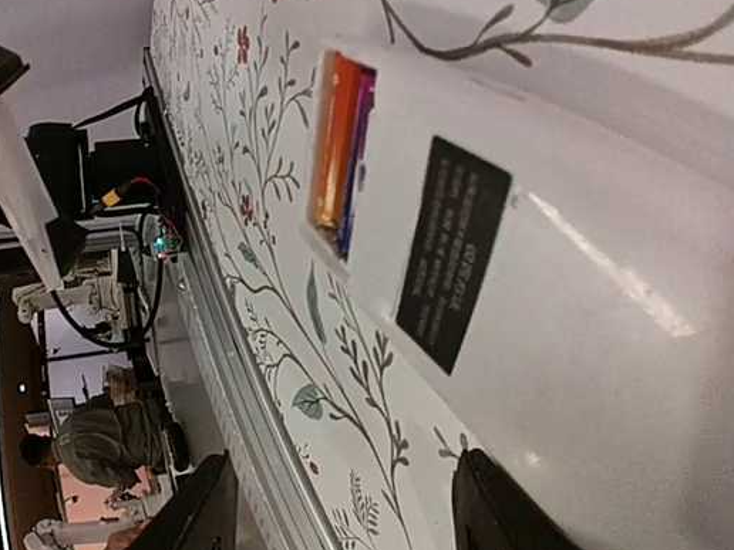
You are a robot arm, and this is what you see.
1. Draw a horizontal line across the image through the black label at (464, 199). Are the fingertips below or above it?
Below.
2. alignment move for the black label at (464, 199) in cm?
Right: 1.7 centimetres, then up: 6.1 centimetres.
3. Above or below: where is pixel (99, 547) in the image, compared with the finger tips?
Below.
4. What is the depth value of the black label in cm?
~7.0 centimetres.
